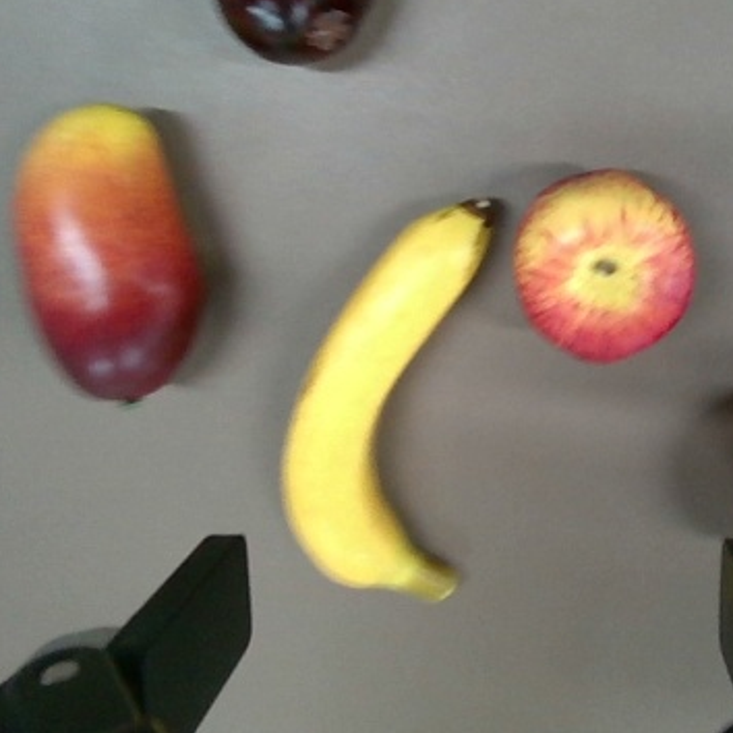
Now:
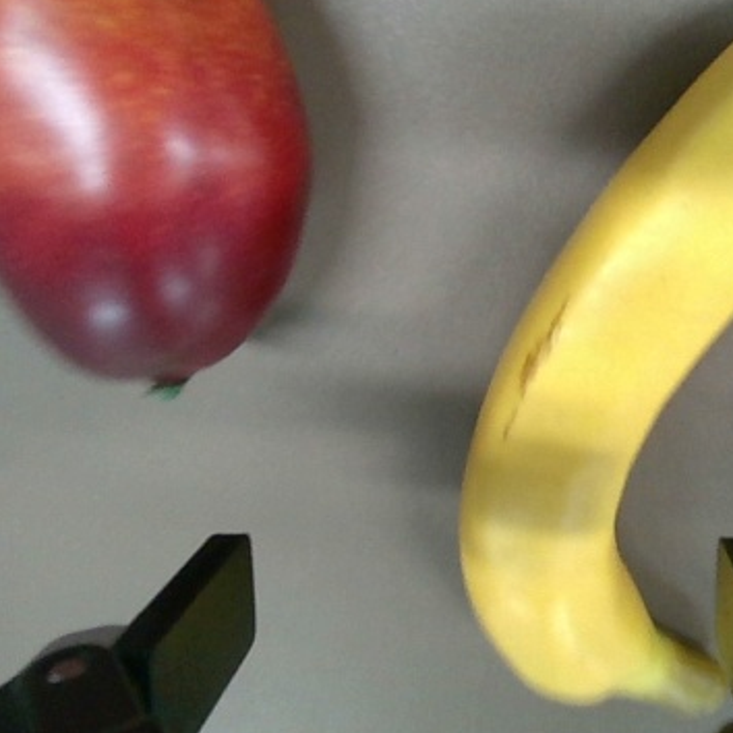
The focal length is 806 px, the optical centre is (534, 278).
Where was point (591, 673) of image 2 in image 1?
[364, 567]
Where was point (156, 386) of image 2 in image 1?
[124, 402]
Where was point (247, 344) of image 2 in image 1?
[176, 387]
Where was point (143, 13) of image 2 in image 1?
[120, 231]
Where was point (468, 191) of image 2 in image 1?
[292, 301]
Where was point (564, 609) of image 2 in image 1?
[341, 524]
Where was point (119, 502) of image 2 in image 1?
[102, 483]
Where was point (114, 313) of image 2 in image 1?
[104, 366]
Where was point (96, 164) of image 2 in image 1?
[97, 296]
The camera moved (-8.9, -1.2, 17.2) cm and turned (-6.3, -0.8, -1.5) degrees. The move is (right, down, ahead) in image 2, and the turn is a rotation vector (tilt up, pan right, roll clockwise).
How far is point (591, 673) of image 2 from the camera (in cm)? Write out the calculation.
In image 1: (364, 567)
Lens distortion: small
Without the rotation = (364, 567) rotated by (6.3, 0.8, 1.5) degrees = (375, 466)
Shift in x = 375 - 591 = -216 px
Pixels from centre = 375 - 534 = -159 px
Depth = (focal length * move right - pixels from centre * move ahead) / shift = (806 * (-8.9) - (-159) * 17.2) / (-216) = (-7173.4 - (-2734.8)) / (-216) = -4438.6 / (-216) = 20.5 cm
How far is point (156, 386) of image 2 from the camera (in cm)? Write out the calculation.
In image 1: (124, 402)
Lens distortion: small
Without the rotation = (124, 402) rotated by (6.3, 0.8, 1.5) degrees = (140, 301)
Shift in y = 301 - 386 = -85 px
Pixels from centre = 301 - 278 = 23 px
Depth = (focal length * move down - pixels from centre * move ahead) / shift = (806 * (-1.2) - 23 * 17.2) / (-85) = (-967.2 - 395.6) / (-85) = -1362.8 / (-85) = 16.0 cm
